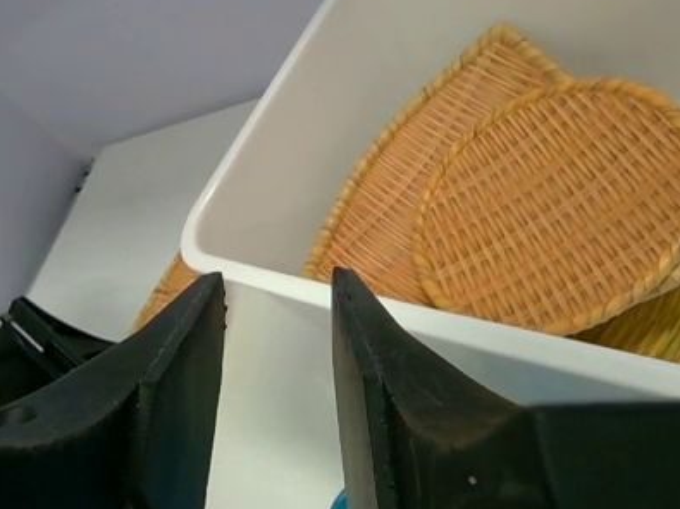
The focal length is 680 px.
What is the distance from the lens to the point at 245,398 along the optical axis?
1.808ft

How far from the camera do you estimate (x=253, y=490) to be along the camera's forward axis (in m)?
0.497

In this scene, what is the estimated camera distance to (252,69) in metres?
0.786

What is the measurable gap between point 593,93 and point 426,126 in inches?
4.55

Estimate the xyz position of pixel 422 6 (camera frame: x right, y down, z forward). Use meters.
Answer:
(0.061, -0.185, 0.497)

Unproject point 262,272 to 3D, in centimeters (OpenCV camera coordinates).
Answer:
(-4.0, 0.9, 35.4)

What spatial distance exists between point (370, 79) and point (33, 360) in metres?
0.342

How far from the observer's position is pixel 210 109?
862 mm

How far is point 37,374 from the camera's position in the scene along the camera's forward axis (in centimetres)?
52.5

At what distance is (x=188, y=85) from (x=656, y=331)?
0.637 m

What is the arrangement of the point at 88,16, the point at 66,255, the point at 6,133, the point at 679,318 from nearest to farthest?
the point at 679,318, the point at 88,16, the point at 66,255, the point at 6,133

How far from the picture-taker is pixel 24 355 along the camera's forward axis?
52.5cm

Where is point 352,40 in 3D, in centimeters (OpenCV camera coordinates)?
(0.9, -16.2, 50.3)

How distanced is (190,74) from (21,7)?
8.54 inches

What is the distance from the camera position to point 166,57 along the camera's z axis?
0.797 meters

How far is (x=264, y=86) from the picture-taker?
805 millimetres

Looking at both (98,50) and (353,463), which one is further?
(98,50)

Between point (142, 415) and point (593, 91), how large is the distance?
0.398m

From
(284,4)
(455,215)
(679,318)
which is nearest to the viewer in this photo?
(679,318)

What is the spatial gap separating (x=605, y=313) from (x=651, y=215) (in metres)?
0.060

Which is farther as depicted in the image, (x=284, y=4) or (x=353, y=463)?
(x=284, y=4)

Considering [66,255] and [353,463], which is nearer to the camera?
[353,463]

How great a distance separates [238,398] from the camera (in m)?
0.554
